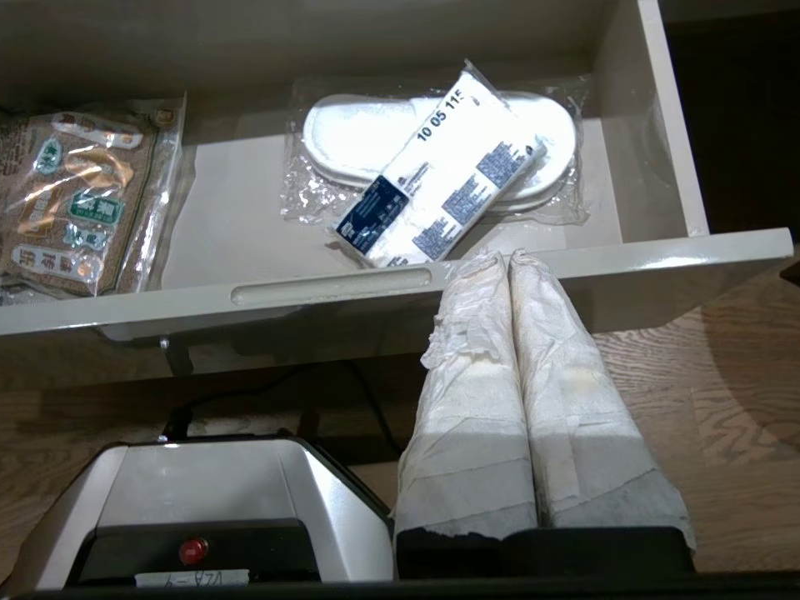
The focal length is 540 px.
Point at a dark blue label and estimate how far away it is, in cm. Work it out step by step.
Pixel: (381, 202)
Edges: (350, 241), (395, 187)
Size in pixels = √((395 - 350)² + (241 - 187)²) = 70 px
Physical size ≈ 6.4 cm
Depth = focal length · physical size / size in pixels = 540 · 6.4 / 70 = 49.4 cm
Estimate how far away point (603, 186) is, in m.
0.521
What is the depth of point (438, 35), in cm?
50.2
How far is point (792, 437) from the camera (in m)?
0.827
